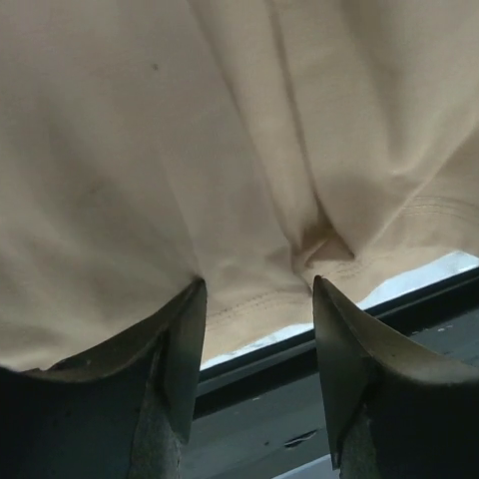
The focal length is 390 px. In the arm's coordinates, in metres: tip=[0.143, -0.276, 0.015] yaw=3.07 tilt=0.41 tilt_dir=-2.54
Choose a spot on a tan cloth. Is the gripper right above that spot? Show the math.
Tan cloth: at (133, 147)
Going straight down, the gripper lands at: (254, 283)
Offset right in the image: about -0.034 m
Offset up in the image: about 0.061 m
Image right, in the arm's axes = (cos(yaw), sin(yaw)) = (cos(3.07), sin(3.07)) = (-0.997, 0.072)
Image up, in the arm's axes = (-sin(yaw), cos(yaw)) = (-0.072, -0.997)
Move = offset right * image right + offset up * image up = -0.034 * (-0.997, 0.072) + 0.061 * (-0.072, -0.997) = (0.030, -0.063) m
Target = tip + move = (0.143, -0.276) + (0.030, -0.063) = (0.173, -0.339) m
Length of the move = sqrt(0.030^2 + (-0.063)^2) = 0.070 m
Lined up (within 0.02 m)? 0.070 >= 0.02, so no
